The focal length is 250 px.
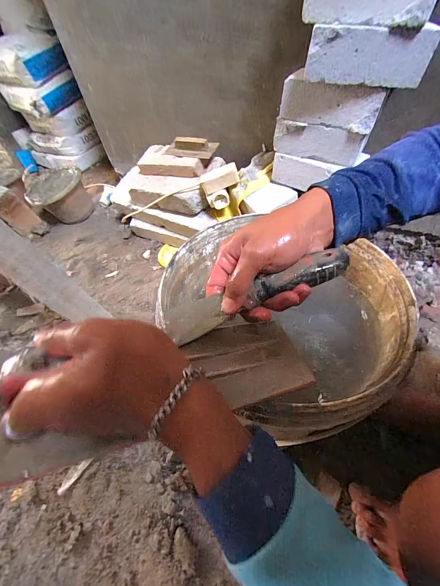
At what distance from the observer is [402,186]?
0.276 m

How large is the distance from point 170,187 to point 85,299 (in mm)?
456

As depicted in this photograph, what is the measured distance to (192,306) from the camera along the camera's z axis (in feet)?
0.913

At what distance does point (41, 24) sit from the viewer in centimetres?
111.3

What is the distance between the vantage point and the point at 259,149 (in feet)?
2.450

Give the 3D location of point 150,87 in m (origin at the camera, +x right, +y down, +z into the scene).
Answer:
(-0.217, -0.638, 0.780)

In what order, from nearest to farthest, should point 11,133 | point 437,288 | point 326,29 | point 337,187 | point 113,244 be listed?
1. point 337,187
2. point 326,29
3. point 437,288
4. point 113,244
5. point 11,133

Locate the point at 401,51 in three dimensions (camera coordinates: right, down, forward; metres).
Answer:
(0.298, -0.396, 0.412)

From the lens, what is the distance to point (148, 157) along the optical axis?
2.754 feet

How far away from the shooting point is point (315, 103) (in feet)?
1.674

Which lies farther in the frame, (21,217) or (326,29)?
(326,29)

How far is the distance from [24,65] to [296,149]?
1.311 m

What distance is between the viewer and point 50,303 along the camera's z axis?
0.440 m

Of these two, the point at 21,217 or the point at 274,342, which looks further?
the point at 21,217

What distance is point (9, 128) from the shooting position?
1367 mm

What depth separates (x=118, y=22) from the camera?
26.76 inches

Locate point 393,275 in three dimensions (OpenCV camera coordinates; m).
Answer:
(0.223, -0.022, 0.324)

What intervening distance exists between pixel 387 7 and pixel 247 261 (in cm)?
49.2

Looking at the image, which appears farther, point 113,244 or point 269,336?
point 113,244

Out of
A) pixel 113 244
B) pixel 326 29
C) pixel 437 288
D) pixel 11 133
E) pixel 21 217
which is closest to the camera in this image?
pixel 21 217

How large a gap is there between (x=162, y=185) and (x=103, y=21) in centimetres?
44.2

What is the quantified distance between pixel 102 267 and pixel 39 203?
36.5 cm

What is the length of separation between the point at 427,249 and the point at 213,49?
2.640 feet
